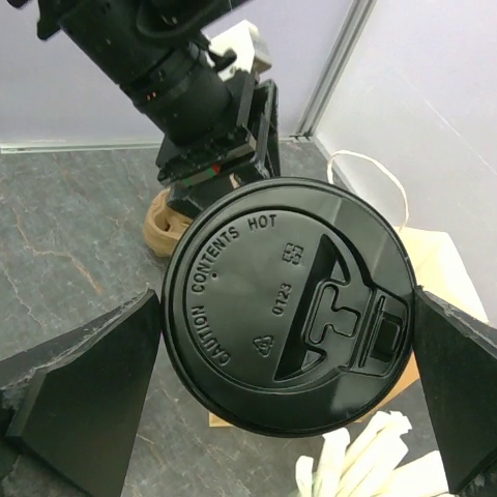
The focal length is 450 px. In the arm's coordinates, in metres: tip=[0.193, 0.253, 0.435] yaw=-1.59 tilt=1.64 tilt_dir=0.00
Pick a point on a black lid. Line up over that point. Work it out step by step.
Black lid: pixel (289, 284)
Spot straight below the gripper: (284, 300)
Offset right in the image ≈ -0.002 m
Offset up in the image ≈ 0.000 m
Image right, in the arm's axes = (cos(yaw), sin(yaw)) = (cos(-1.59), sin(-1.59)) = (-0.019, -1.000)
Image up, in the arm's axes = (-sin(yaw), cos(yaw)) = (1.000, -0.019)
Move = offset right × image right + offset up × image up = -0.002 × (-0.019, -1.000) + 0.000 × (1.000, -0.019) = (0.000, 0.002) m
Goal = tip + move = (0.193, 0.253) + (0.000, 0.002) = (0.193, 0.255) m
Distance to move = √(0.000² + 0.002²) = 0.002 m
Lined up already (within 0.02 m)? 0.002 < 0.02, so yes
